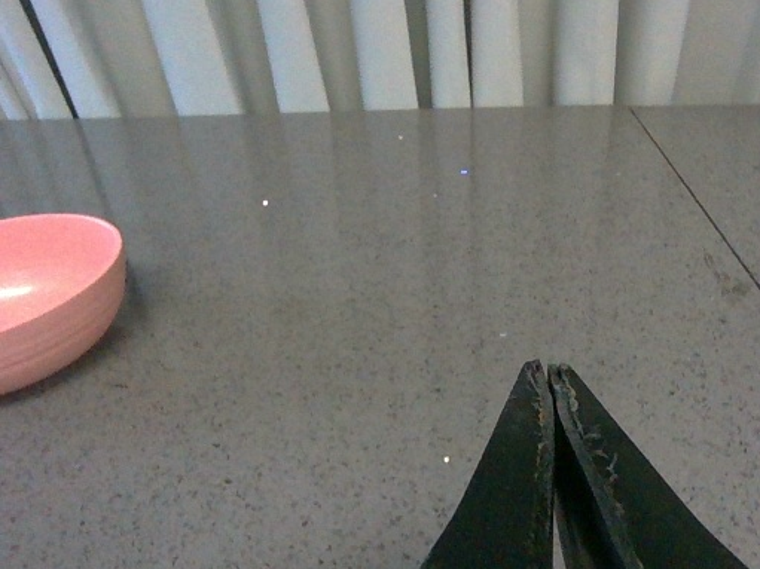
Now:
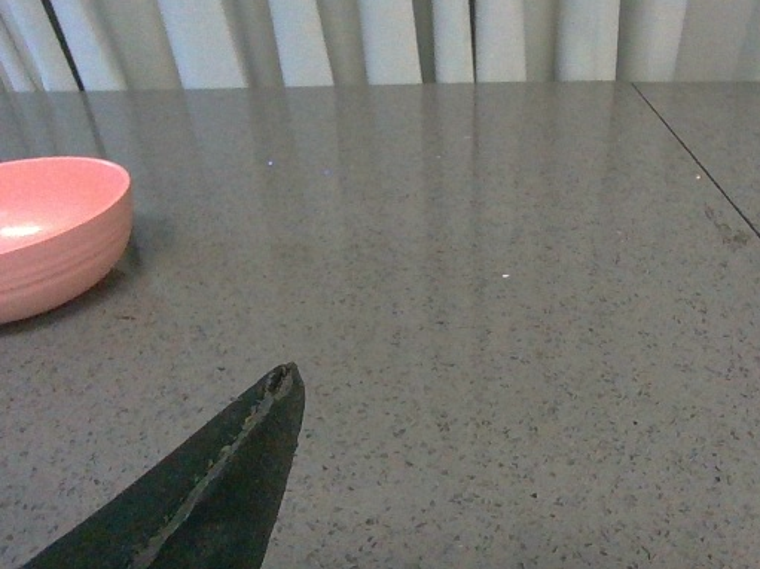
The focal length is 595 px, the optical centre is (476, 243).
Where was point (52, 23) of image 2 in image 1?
[44, 49]
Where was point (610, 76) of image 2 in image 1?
[608, 100]
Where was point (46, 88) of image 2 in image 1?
[40, 116]
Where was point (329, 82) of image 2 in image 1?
[325, 107]
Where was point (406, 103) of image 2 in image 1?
[402, 131]
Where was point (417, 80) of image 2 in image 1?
[413, 105]
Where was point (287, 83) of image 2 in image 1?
[282, 109]
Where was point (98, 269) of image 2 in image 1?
[91, 336]
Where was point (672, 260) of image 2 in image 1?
[671, 316]
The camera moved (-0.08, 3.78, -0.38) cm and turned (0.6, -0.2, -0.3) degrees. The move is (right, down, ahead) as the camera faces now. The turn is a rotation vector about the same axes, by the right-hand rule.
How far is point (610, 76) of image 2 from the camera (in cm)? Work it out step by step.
Same point in image 1: (608, 100)
Lens distortion: small
With the camera's turn undone = (608, 100) rotated by (-0.6, 0.2, 0.3) degrees = (611, 107)
Shift in y = 107 - 76 = 31 px
Pixels from centre = 107 - 243 = -136 px
Depth = (focal length × move down - pixels from centre × move ahead) / shift = (595 × 3.78 - (-136) × (-0.38)) / 31 = (2249.1 - 51.68) / 31 = 2197.42 / 31 = 70.9 cm
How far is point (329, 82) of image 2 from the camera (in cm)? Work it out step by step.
Same point in image 1: (325, 107)
Lens distortion: small
With the camera's turn undone = (325, 107) rotated by (-0.6, 0.2, 0.3) degrees = (328, 113)
Shift in y = 113 - 82 = 31 px
Pixels from centre = 113 - 243 = -130 px
Depth = (focal length × move down - pixels from centre × move ahead) / shift = (595 × 3.78 - (-130) × (-0.38)) / 31 = (2249.1 - 49.4) / 31 = 2199.7 / 31 = 71.0 cm
